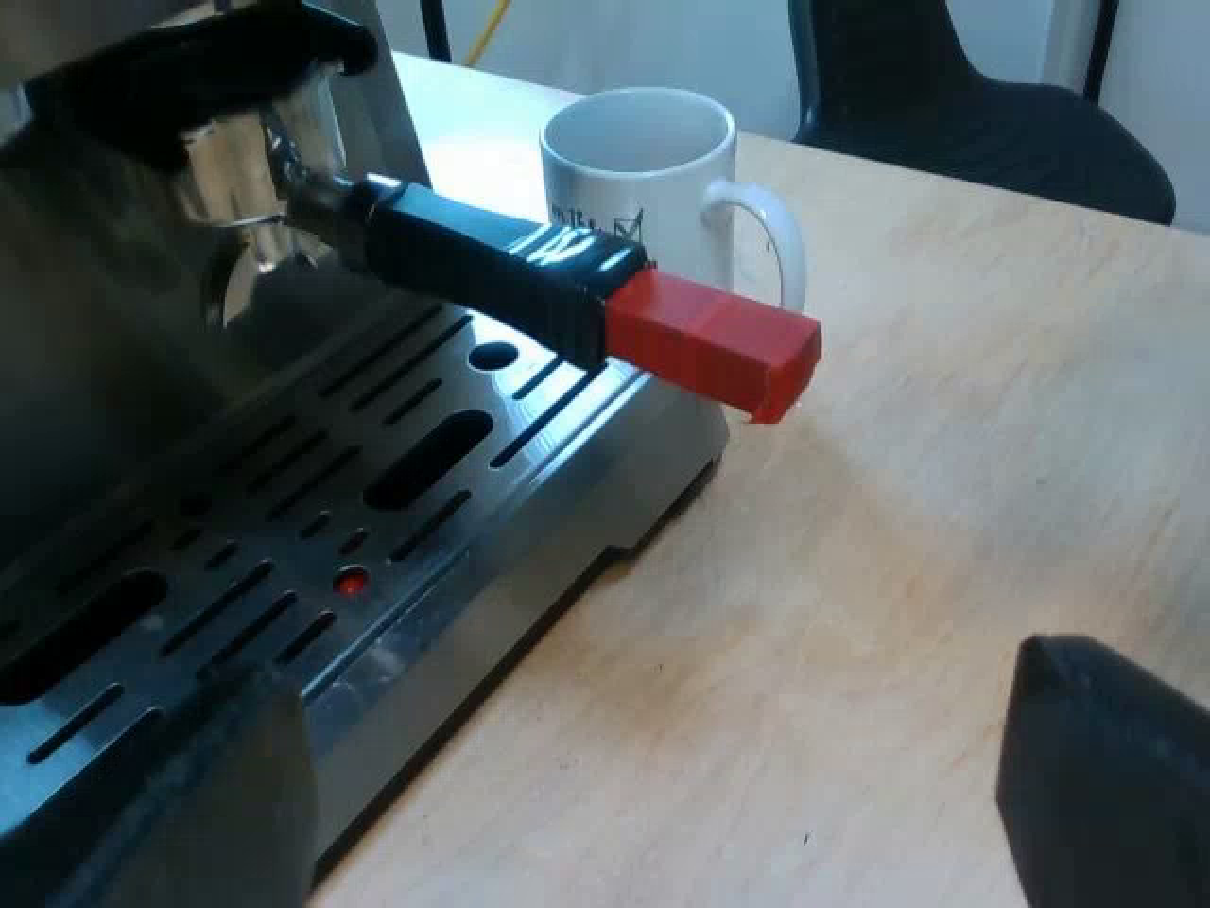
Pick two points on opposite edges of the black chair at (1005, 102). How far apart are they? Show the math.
Actual size ~ 29.8 cm
Opposite edges: (795, 55), (1125, 129)
Apparent size = sqrt((1125 - 795)**2 + (129 - 55)**2) = 338 px
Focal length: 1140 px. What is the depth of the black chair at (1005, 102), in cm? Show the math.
Depth = focal length * actual size / apparent size = 1140 * 29.8 / 338 = 100.5 cm
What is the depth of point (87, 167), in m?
0.333
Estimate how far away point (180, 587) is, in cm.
34.3
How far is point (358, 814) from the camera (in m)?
0.315
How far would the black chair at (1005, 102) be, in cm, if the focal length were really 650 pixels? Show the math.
Depth = focal length * actual size / apparent size = 650 * 29.8 / 338 = 57.3 cm
